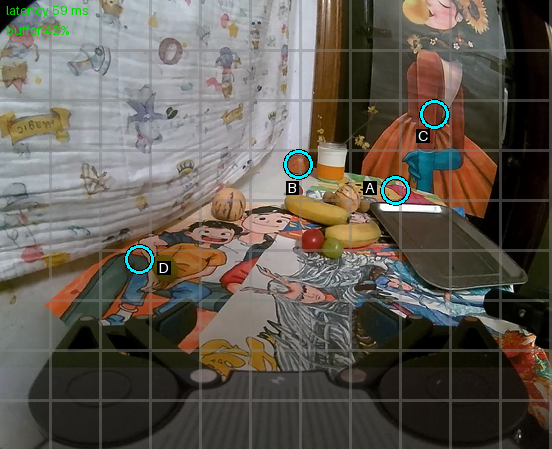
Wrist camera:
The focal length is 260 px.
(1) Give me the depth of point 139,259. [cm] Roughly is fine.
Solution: I'd say 25 cm.
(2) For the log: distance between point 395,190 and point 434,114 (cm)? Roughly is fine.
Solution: Roughly 45 cm.
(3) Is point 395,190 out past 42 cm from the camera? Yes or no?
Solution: yes
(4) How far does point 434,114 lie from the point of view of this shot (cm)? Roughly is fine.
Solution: It's about 76 cm away.
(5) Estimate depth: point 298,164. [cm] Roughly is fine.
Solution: 72 cm.
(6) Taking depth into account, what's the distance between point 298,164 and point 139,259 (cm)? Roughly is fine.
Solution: 57 cm or so.
